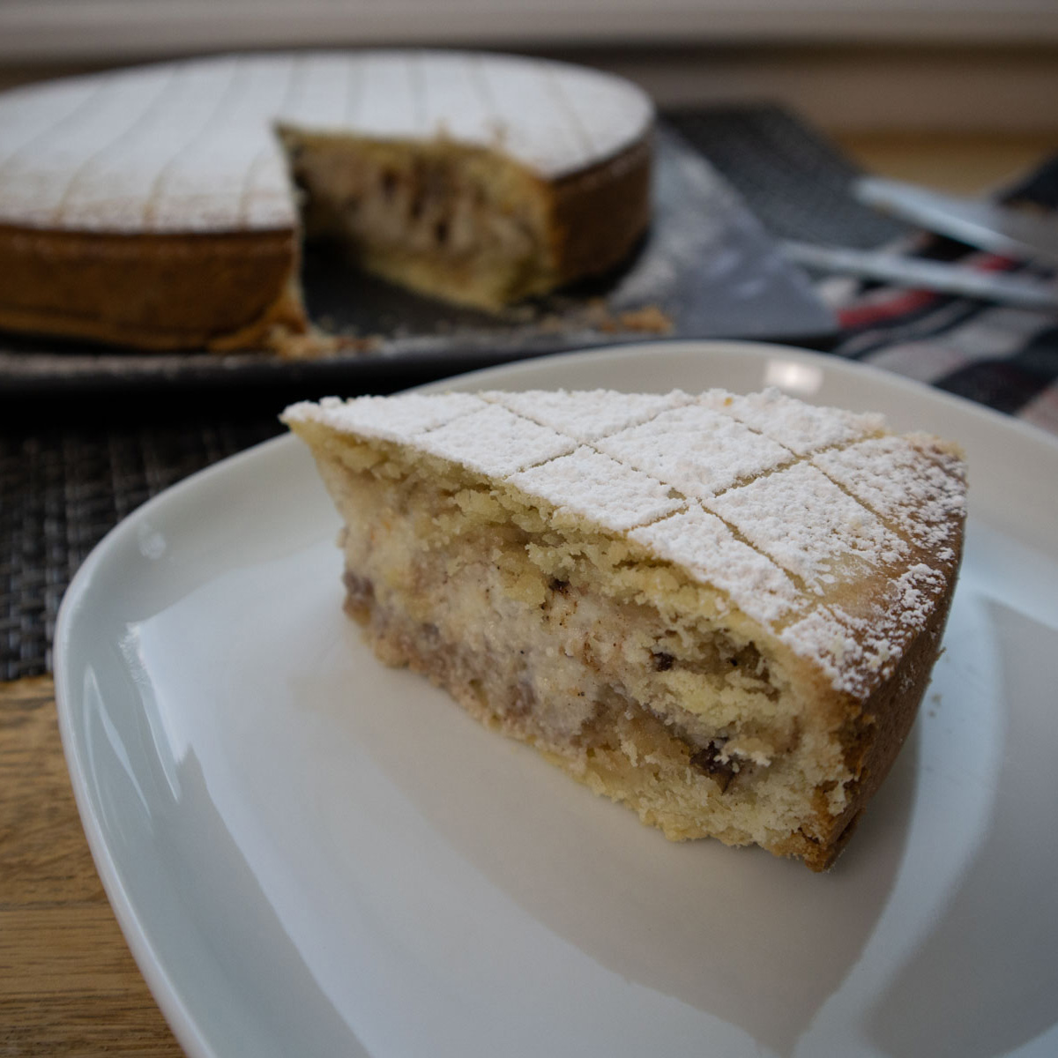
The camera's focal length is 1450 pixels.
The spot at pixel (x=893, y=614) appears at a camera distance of 212mm.
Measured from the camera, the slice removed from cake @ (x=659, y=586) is 216mm away.
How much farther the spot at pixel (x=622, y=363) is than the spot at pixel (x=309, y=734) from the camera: 64mm.
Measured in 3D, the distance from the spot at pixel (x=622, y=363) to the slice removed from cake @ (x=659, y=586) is 98mm.
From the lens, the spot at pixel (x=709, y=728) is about 224mm away.
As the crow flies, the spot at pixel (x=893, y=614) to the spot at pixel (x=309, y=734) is 96mm.
